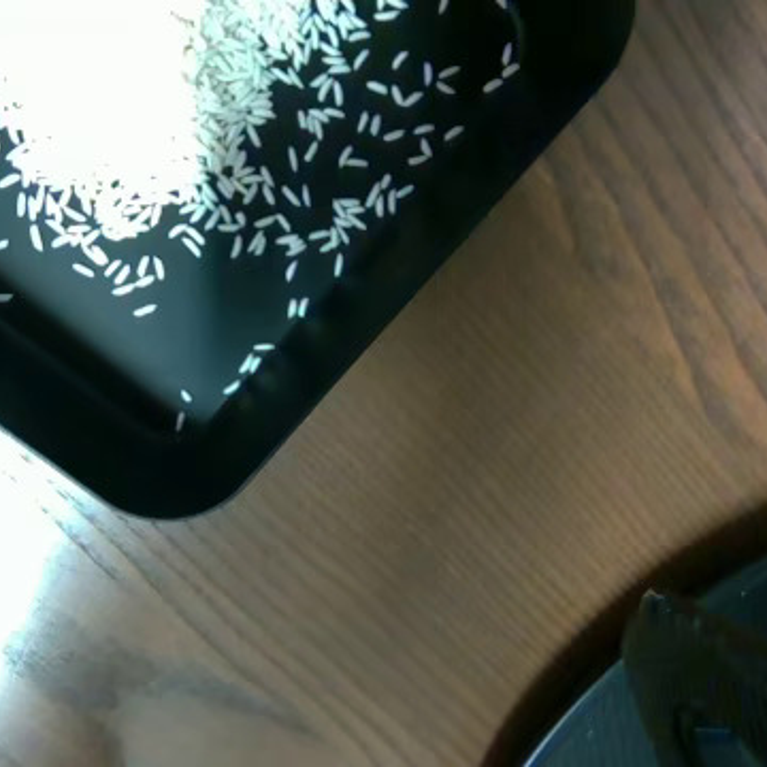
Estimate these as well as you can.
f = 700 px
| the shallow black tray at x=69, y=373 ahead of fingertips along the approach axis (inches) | 4.5 |
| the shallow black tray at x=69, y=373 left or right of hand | left |
